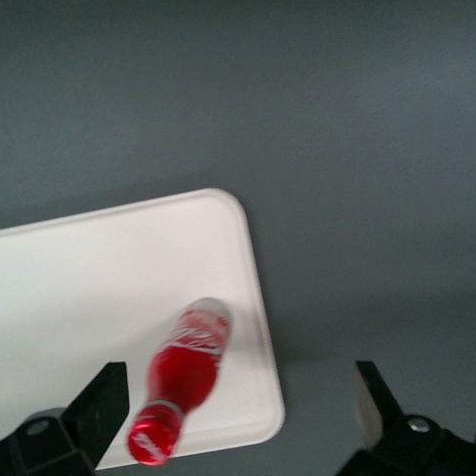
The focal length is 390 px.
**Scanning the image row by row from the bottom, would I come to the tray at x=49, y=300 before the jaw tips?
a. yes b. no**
b

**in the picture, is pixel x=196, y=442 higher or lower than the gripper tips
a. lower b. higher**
a

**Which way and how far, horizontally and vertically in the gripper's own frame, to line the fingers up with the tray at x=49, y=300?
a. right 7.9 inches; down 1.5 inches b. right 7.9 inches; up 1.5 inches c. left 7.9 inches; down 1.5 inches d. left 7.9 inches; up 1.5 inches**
c

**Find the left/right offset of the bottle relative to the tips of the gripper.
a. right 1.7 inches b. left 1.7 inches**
b

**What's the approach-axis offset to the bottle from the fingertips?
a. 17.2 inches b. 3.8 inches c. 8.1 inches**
b

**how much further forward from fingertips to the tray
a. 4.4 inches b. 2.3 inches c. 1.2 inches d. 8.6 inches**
d

